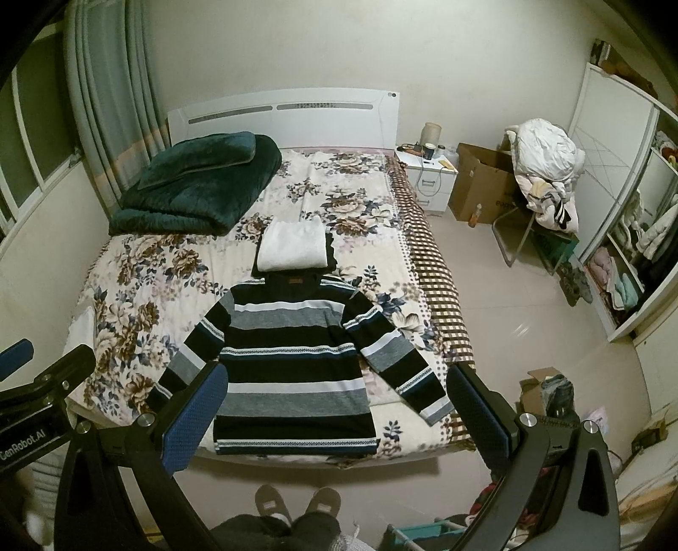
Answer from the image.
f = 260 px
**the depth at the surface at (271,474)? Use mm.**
856

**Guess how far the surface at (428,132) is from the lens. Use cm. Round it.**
167

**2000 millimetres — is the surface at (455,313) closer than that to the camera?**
yes

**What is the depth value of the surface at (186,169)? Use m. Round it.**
1.08

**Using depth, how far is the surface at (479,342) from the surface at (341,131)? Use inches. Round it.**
66

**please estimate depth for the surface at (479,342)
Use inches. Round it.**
52

